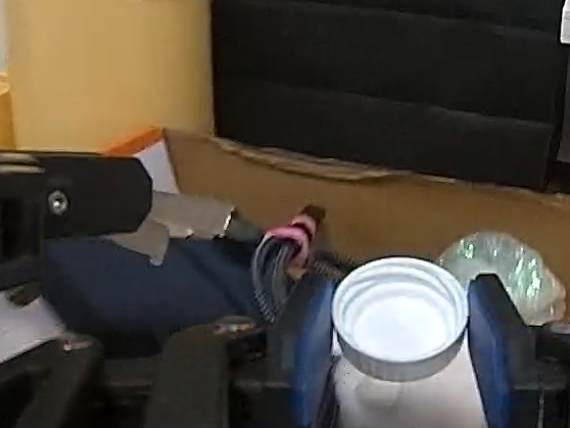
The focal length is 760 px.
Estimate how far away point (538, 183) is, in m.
0.507
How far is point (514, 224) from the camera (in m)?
0.373
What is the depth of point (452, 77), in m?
0.512
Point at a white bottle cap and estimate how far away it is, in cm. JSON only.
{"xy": [400, 310], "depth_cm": 14.2}
